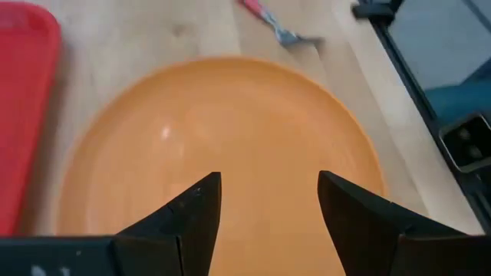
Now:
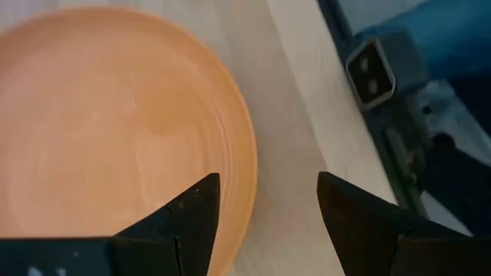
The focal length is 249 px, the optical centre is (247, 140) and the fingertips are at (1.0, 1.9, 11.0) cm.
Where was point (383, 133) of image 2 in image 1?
[475, 195]
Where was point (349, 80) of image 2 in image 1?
[441, 147]
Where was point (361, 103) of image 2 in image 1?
[455, 165]
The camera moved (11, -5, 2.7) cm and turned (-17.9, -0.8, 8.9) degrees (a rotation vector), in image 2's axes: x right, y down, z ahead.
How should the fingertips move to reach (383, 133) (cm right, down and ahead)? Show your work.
In image 1: (475, 195)
Lens distortion: small
With the camera's turn undone = (475, 195) rotated by (17.9, 0.8, -8.9) degrees = (482, 80)
Parallax in x = 482 − 383 = 99 px
Pixels from centre = 482 − 247 = 235 px
Depth = (focal length × move right − pixels from centre × move ahead) ÷ parallax = (249 × 11 − 235 × 2.7) ÷ 99 = (2739 − 634.5) ÷ 99 = 2104.5 ÷ 99 = 21.3 cm
Right of the camera = (x − centre x) × depth ÷ focal length = (383 − 247) × 21.3 ÷ 249 = 11.6 cm
Down from the camera = (y − centre y) × depth ÷ focal length = (133 − 140) × 21.3 ÷ 249 = -0.6 cm
From the fingertips = (right, down, depth) − fingertips = (11.6, -0.6, 21.3) − (1.0, 1.9, 11.0) = (10.6, -2.5, 10.3) cm
Would closing now pinch that exact spot? no
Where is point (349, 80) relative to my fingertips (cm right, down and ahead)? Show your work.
In image 1: (441, 147)
Lens distortion: small
With the camera's turn undone = (441, 147) rotated by (17.9, 0.8, -8.9) degrees = (451, 34)
Parallax in x = 451 − 349 = 102 px
Pixels from centre = 451 − 247 = 204 px
Depth = (focal length × move right − pixels from centre × move ahead) ÷ parallax = (249 × 11 − 204 × 2.7) ÷ 102 = (2739 − 550.8) ÷ 102 = 2188.2 ÷ 102 = 21.5 cm
Right of the camera = (x − centre x) × depth ÷ focal length = (349 − 247) × 21.5 ÷ 249 = 8.8 cm
Down from the camera = (y − centre y) × depth ÷ focal length = (80 − 140) × 21.5 ÷ 249 = -5.2 cm
From the fingertips = (right, down, depth) − fingertips = (8.8, -5.2, 21.5) − (1.0, 1.9, 11.0) = (7.8, -7.1, 10.5) cm
Would closing now pinch that exact spot? no
